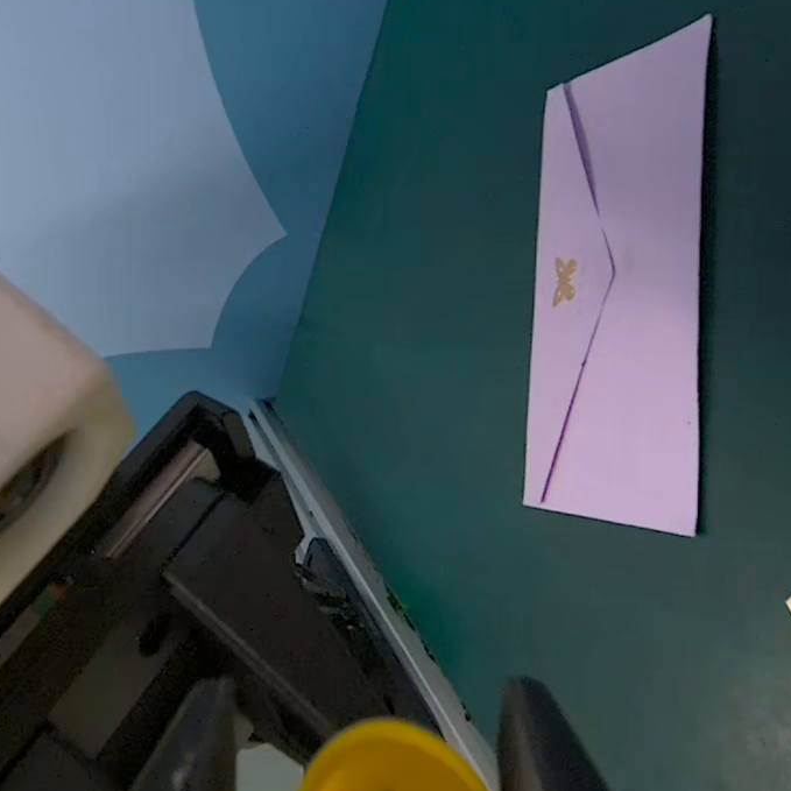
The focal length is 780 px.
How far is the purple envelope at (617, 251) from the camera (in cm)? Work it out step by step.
Physical size ≈ 21.8 cm
Edges: (610, 520), (623, 58)
Size in the image = √((623 − 610)² + (520 − 58)²) = 462 px
Depth = focal length × physical size ÷ size in the image = 780 × 21.8 ÷ 462 = 36.8 cm
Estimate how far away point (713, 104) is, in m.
0.354
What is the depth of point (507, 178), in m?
0.482
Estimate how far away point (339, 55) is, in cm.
70.0
